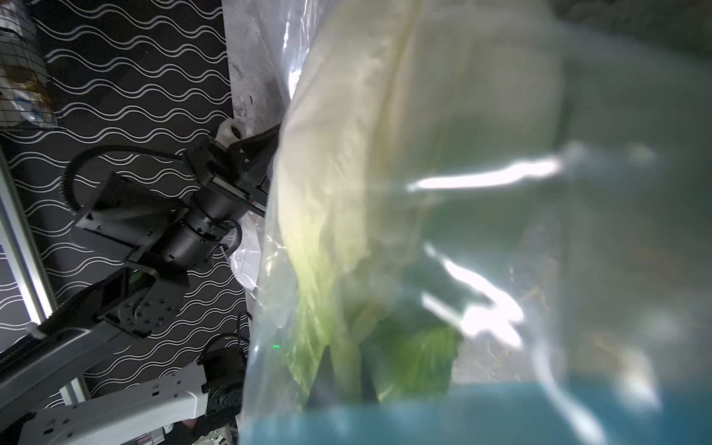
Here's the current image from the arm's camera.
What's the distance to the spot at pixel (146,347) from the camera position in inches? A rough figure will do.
Maybe 25 inches.
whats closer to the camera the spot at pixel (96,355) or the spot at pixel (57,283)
That would be the spot at pixel (96,355).
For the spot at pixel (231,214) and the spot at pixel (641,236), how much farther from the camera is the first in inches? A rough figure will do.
The spot at pixel (231,214) is farther by 8 inches.
